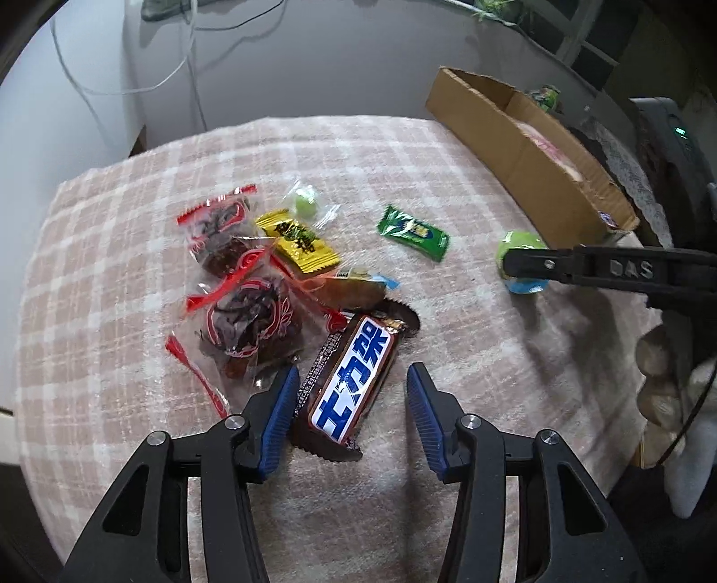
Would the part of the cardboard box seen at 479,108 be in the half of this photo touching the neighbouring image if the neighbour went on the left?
no
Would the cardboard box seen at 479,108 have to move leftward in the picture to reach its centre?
yes
